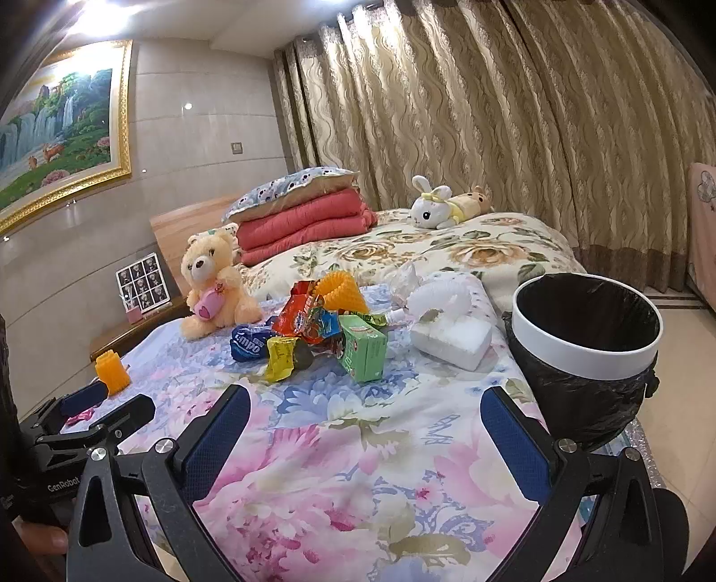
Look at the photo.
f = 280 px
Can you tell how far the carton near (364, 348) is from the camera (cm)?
about 27 cm
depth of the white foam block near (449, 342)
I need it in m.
about 0.26 m
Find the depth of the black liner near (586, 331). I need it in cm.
about 30 cm
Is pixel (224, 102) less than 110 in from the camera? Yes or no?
yes
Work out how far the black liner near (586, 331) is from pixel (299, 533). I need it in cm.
about 42 cm
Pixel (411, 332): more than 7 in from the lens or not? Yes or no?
yes
